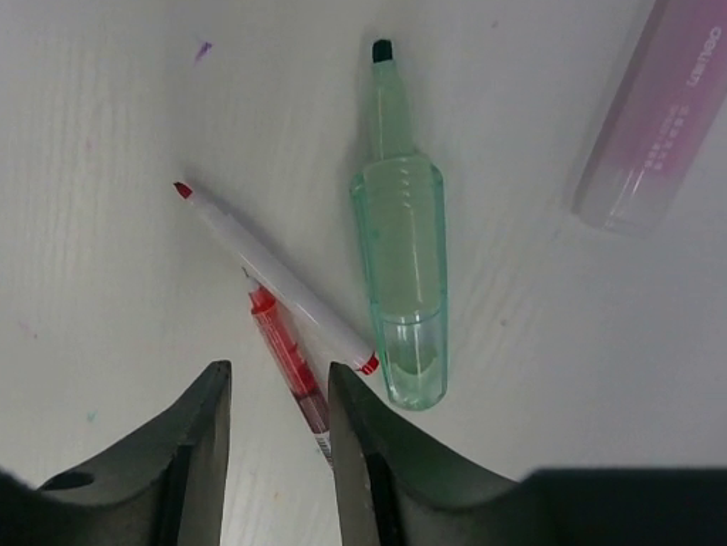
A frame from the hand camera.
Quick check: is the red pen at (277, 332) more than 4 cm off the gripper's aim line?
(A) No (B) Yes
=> A
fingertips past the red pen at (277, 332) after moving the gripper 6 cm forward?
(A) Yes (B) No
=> A
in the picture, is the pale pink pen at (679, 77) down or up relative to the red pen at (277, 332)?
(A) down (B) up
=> B
